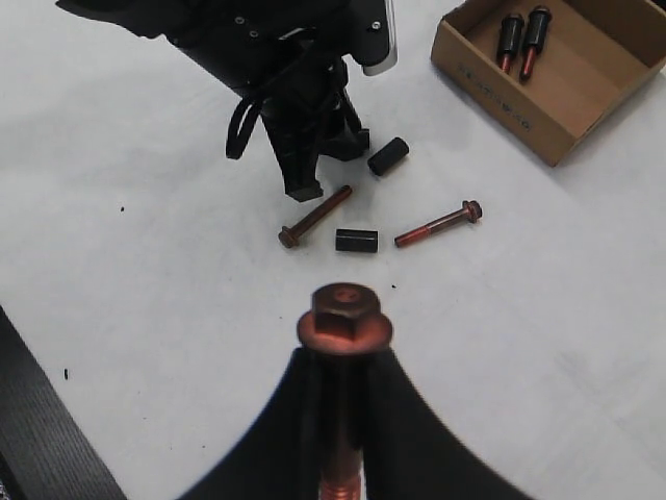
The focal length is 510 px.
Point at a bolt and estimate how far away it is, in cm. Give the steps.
Position in the image: (470, 214)
Edge pixels: (401, 235), (480, 208)
Span in pixels = √((480 - 401)² + (235 - 208)²) = 83 px
True span ≈ 6.7 cm
Depth = focal length · true span / span in pixels = 510 · 6.7 / 83 = 41.2 cm
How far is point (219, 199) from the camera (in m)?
0.443
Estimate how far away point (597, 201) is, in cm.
43.8
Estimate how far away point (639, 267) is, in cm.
41.9
